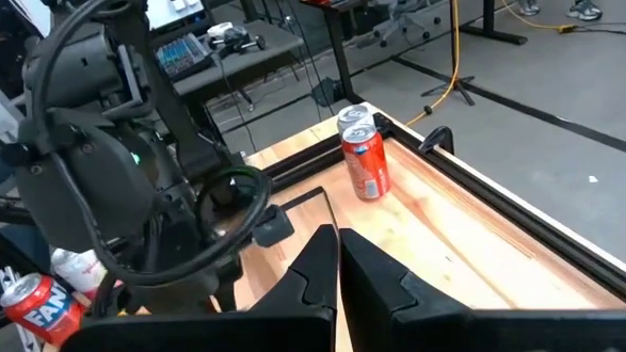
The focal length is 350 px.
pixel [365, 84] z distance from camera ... 302.3cm.
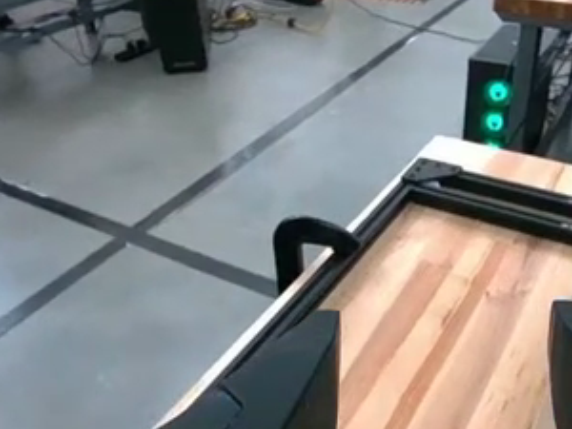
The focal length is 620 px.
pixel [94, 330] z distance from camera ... 192.8cm.
